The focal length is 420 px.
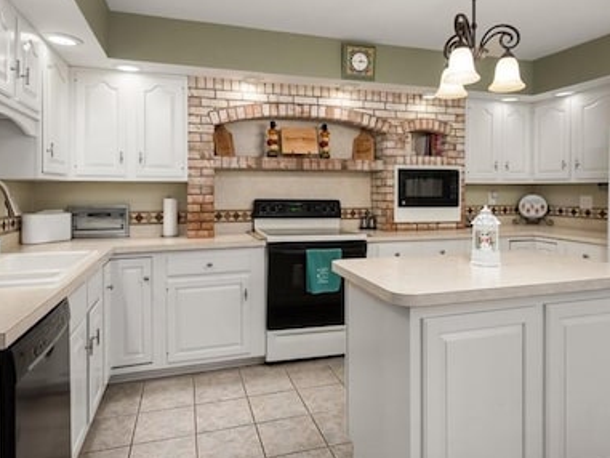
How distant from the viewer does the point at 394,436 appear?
160cm

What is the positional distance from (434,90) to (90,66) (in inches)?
110

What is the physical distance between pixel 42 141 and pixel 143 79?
0.96 metres

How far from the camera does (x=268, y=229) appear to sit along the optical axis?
3.59 m

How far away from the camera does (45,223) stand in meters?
2.89

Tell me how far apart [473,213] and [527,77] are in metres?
1.44

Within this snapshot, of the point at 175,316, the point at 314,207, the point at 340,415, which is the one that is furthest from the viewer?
the point at 314,207

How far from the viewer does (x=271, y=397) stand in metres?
2.72

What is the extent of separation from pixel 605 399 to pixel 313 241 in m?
1.92

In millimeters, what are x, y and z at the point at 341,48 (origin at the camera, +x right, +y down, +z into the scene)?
(304, -1476, 3264)

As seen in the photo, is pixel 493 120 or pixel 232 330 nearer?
pixel 232 330

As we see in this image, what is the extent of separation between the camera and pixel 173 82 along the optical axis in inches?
125

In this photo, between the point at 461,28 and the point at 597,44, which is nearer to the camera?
the point at 461,28

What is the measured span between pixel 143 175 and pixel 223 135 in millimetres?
729

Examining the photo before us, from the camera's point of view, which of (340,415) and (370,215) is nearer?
(340,415)

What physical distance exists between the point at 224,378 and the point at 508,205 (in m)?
3.41

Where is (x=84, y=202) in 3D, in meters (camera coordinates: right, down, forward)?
(-1.74, -0.22, 3.33)

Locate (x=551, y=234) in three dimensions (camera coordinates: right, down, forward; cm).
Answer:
(217, 4, 362)

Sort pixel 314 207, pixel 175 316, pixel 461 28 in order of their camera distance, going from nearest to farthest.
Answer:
pixel 461 28 → pixel 175 316 → pixel 314 207

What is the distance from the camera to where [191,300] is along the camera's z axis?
299cm

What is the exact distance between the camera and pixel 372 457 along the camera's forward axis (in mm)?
1817

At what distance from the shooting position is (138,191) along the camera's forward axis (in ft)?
11.3

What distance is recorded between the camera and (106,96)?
305 centimetres
